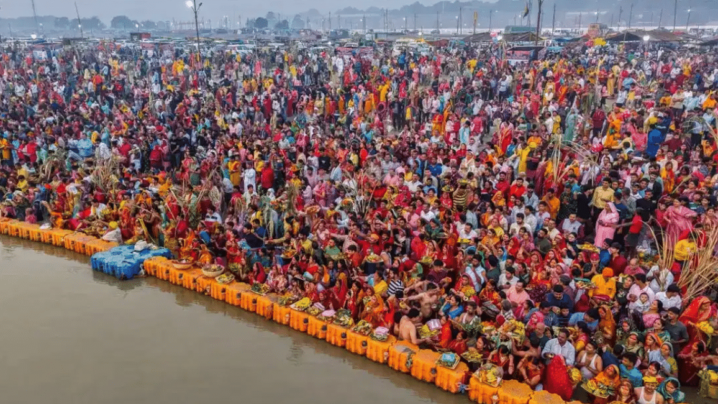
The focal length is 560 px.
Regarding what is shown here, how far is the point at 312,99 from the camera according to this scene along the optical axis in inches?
795

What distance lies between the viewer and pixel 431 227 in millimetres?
9718

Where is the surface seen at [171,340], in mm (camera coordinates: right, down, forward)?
(-3113, 2289, 9195)

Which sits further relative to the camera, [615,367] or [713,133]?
[713,133]

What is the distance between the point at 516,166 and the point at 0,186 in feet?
44.3

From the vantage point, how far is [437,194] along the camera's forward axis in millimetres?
11676

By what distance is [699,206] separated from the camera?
9078mm

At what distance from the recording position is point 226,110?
1995 cm

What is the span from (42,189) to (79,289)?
4.34 meters

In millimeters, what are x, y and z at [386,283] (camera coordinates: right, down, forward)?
(434, 1272, 8749)

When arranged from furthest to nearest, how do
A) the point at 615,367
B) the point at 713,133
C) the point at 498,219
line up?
the point at 713,133
the point at 498,219
the point at 615,367

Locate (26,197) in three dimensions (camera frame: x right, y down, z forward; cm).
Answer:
(-848, -12, 1406)

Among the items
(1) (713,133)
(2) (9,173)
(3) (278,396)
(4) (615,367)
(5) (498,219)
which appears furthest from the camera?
(2) (9,173)

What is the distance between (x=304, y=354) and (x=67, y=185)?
857 centimetres

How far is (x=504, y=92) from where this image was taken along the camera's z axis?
20363mm

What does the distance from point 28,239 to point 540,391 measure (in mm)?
12162

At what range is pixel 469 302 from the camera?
7.85 metres

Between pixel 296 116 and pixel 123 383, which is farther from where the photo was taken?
pixel 296 116

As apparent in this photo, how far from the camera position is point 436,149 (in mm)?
12618

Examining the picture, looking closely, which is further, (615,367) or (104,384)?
(104,384)

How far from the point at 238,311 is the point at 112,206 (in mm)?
4906

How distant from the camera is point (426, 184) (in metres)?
11.4

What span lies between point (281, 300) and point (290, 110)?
12177mm
